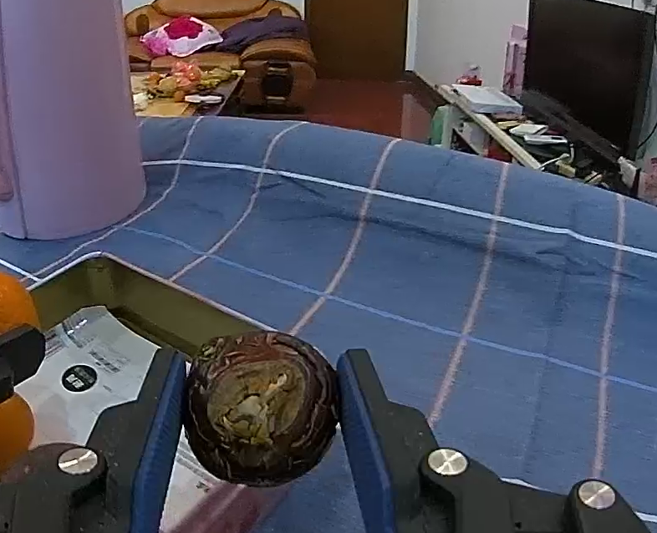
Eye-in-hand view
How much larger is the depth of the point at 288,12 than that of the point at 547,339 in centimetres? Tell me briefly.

Roughly 321.1 cm farther from the camera.

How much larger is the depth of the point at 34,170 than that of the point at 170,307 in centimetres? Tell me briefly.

Roughly 8.0 cm farther from the camera.

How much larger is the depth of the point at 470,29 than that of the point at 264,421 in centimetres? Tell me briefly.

Roughly 274.4 cm farther from the camera.

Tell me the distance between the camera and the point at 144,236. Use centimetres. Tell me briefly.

Somewhere near 36.5 cm.

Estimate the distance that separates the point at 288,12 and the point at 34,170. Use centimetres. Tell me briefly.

Close to 365.3 cm.

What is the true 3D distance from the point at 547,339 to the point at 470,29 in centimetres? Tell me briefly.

Just about 305.6 cm.

